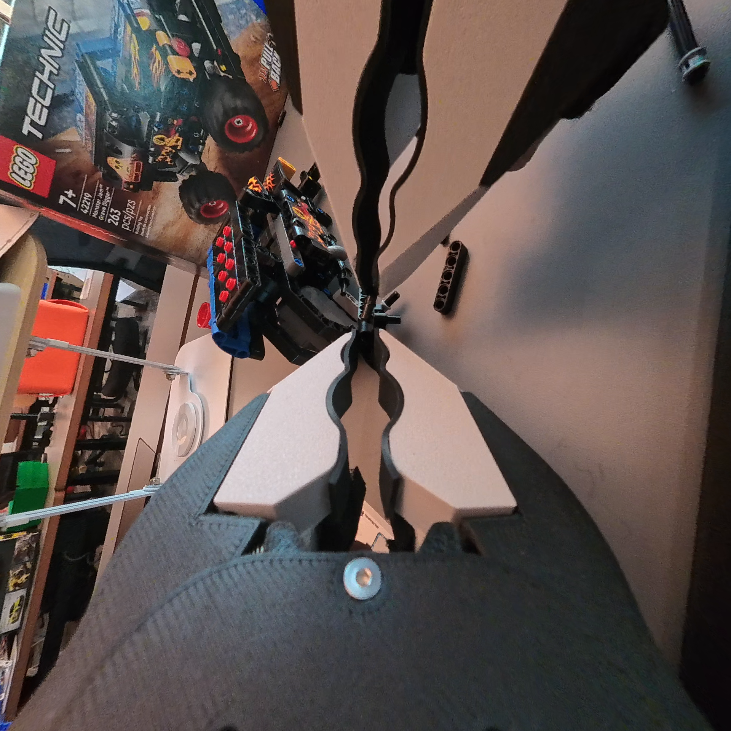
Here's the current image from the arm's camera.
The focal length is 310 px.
I want to know how far pixel <128, 306> is from the camera. Answer: 138.3 inches
Find the distance between pixel <164, 211> and the camera. Answer: 11.5 inches
Quick one: pixel <7, 312> or pixel <343, 72>, which is farther out from the camera? Answer: pixel <7, 312>
Which lies at a shorter distance from the camera: pixel <631, 497> or pixel <182, 106>? Answer: pixel <631, 497>
What's the camera depth reading for pixel <269, 280>? Answer: 6.4 inches
